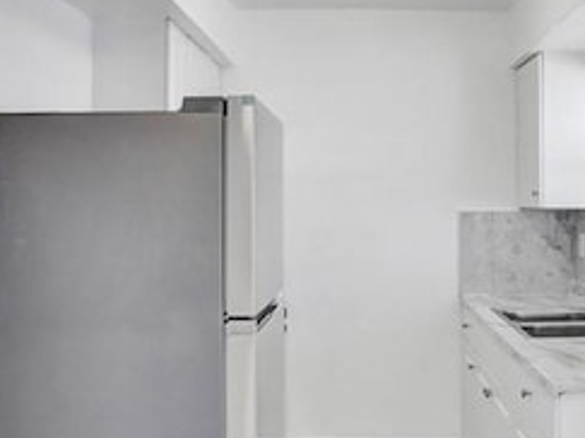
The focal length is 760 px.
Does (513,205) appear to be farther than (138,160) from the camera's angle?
Yes

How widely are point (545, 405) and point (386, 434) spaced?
6.95ft

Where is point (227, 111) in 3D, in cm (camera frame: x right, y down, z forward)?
(-17, -31, 220)

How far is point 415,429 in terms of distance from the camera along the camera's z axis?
4251mm

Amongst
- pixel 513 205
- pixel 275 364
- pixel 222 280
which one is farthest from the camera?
pixel 513 205

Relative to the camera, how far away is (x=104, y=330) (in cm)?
226

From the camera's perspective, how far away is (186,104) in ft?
7.44

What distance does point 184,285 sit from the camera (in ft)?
7.29

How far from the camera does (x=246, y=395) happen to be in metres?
2.21

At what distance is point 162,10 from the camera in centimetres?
310

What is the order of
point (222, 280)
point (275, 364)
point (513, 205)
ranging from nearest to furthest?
point (222, 280), point (275, 364), point (513, 205)

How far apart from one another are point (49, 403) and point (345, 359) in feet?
7.44

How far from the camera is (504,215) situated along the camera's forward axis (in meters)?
4.20

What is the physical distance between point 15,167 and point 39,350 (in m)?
0.53

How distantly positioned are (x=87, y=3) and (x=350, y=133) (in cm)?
171

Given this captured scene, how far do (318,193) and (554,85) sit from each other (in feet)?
4.74

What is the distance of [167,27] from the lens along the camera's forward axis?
3.27 metres

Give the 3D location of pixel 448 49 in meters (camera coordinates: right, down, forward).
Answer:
(0.90, -0.97, 4.25)

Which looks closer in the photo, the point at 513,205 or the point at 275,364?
the point at 275,364

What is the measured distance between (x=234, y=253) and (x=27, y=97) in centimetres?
107

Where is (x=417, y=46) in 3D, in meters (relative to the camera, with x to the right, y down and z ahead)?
(0.72, -0.98, 4.26)

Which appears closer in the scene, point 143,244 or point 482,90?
point 143,244

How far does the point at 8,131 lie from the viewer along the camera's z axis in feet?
7.53
